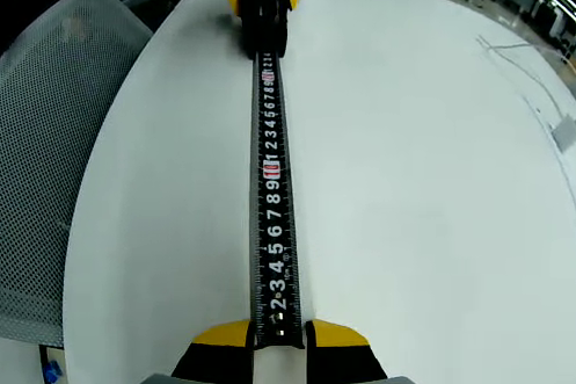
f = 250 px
1. Tell me the width of the black tape measure in the real world. Answer in a sentence.
From the image, the width of the black tape measure is estimated at 2.4 centimetres.
2. please estimate depth for the black tape measure
Answer in a sentence.
The distance between the lens and the black tape measure is 11.6 centimetres.
